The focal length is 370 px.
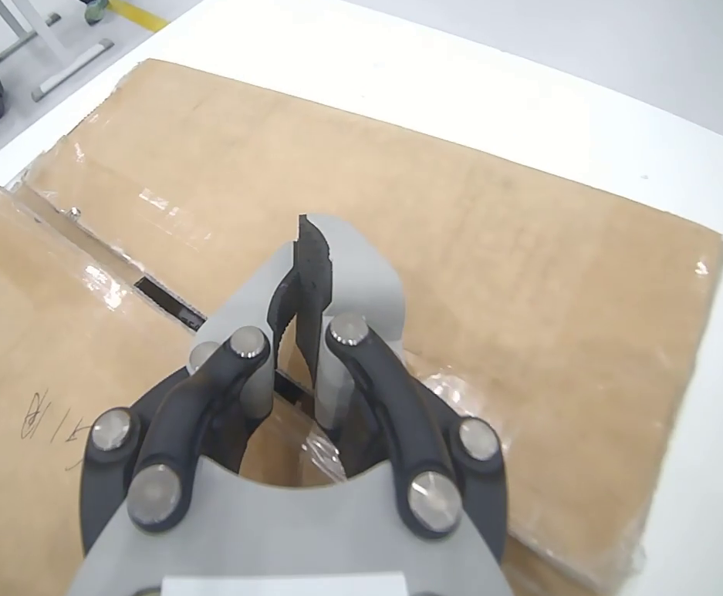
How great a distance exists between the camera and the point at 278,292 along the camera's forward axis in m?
0.099

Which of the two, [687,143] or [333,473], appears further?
[687,143]

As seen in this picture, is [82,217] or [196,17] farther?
[196,17]

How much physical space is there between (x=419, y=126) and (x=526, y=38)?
123.5cm

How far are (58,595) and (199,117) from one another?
0.204 meters

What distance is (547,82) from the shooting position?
1.203 ft

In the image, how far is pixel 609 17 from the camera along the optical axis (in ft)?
4.039

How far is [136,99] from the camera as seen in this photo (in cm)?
19.2

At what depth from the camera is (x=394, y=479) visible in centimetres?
6.7

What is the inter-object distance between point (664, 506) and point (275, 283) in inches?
11.05

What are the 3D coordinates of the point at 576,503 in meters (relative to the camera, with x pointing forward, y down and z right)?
(0.108, 0.053, 0.055)

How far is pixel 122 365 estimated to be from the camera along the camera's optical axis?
5.04 inches

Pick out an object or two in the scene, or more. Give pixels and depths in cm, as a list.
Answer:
- pen scribble (48, 418): 12.4 cm

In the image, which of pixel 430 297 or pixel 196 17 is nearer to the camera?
pixel 430 297

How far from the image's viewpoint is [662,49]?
116.2cm

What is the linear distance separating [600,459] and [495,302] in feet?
0.163

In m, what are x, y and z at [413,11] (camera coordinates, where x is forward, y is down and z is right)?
(1.338, -1.123, 0.214)

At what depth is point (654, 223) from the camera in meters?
0.135
